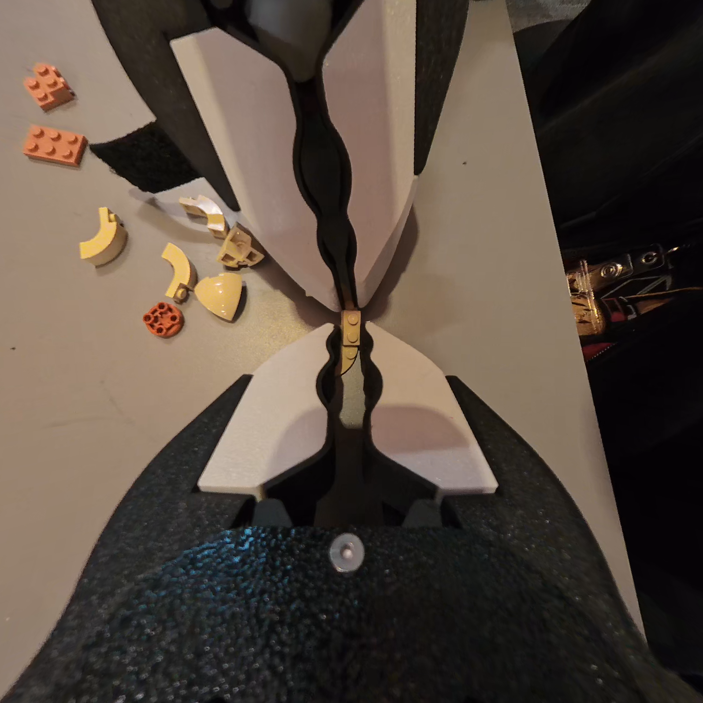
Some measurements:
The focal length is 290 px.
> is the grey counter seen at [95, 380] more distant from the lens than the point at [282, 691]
Yes
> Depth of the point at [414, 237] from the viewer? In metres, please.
It's 0.158 metres away.
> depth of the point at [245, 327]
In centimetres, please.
Its depth is about 14.3 centimetres.
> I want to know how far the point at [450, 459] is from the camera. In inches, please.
It's 2.7 inches away.
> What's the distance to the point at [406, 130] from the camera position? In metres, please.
Somewhere near 0.090 metres.
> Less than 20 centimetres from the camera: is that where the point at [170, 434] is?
Yes
